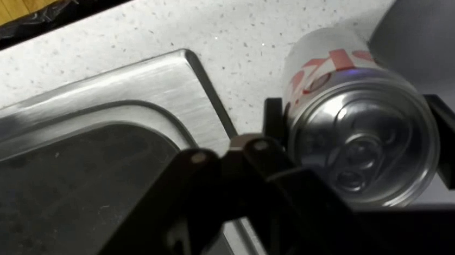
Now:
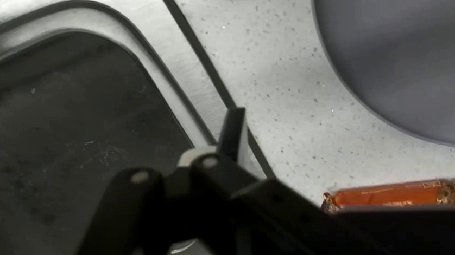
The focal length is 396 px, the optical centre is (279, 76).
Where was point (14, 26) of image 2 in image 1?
[69, 117]
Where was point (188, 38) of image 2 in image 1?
[230, 137]
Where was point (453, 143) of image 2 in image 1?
out of view
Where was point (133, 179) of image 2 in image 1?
on the gripper
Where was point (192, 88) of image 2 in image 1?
hidden
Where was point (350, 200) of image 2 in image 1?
out of view
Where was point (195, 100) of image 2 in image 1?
hidden
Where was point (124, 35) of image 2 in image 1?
[170, 130]
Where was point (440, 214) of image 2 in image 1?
on the gripper
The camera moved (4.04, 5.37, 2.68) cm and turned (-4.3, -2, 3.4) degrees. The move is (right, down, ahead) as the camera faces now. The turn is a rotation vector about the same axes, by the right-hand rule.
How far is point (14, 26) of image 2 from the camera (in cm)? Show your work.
Match in image 1: (69, 117)
Lens distortion: small
Without the rotation = (69, 117) rotated by (4.3, 2, -3.4) degrees = (89, 98)
Disparity in x = 89 - 14 = 75 px
Pixels from centre = 89 - 279 = -190 px
Depth = (focal length · move right - pixels from centre · move ahead) / disparity = (396 · 4.04 - (-190) · 2.68) / 75 = (1599.84 - (-509.2)) / 75 = 2109.04 / 75 = 28.1 cm
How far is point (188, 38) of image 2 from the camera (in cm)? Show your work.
Match in image 1: (230, 137)
Lens distortion: small
Without the rotation = (230, 137) rotated by (4.3, 2, -3.4) degrees = (247, 109)
Disparity in y = 109 - 38 = 71 px
Pixels from centre = 109 - 76 = 33 px
Depth = (focal length · move down - pixels from centre · move ahead) / disparity = (396 · 5.37 - 33 · 2.68) / 71 = (2126.52 - 88.44) / 71 = 2038.08 / 71 = 28.7 cm
